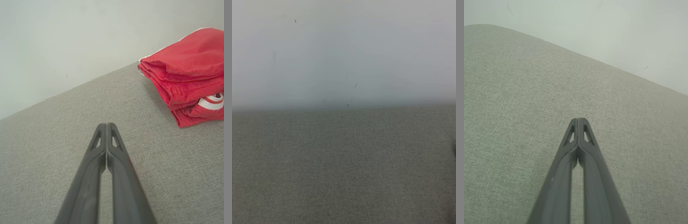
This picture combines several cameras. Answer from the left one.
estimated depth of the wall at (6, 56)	56.5 centimetres
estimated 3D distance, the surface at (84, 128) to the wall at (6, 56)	50.5 centimetres
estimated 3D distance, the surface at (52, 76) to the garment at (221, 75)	58.7 centimetres
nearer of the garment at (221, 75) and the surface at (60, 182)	the garment at (221, 75)
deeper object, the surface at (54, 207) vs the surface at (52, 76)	the surface at (52, 76)
